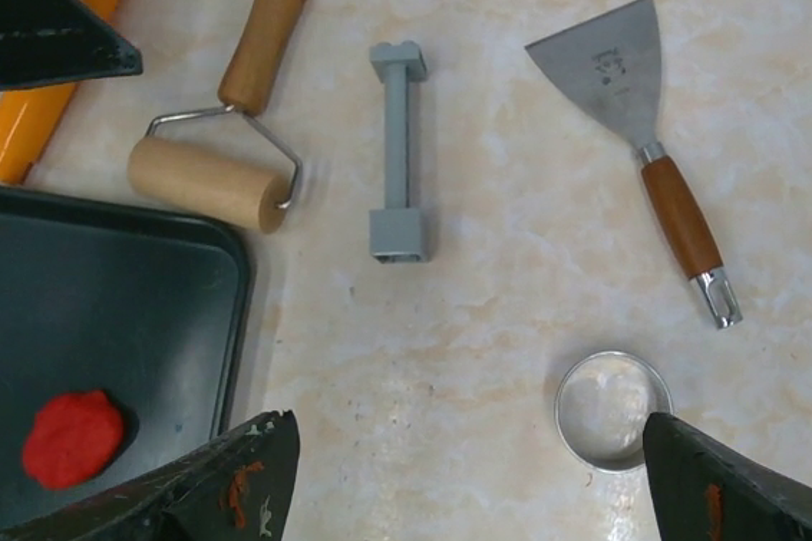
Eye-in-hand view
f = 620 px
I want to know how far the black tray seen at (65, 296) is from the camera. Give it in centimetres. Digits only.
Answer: 42.9
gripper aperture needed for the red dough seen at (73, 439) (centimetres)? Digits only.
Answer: 7.1
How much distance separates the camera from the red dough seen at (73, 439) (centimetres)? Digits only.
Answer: 40.7
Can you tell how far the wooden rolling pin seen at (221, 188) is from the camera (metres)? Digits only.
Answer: 0.385
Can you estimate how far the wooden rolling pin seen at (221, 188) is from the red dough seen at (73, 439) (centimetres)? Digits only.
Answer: 19.5
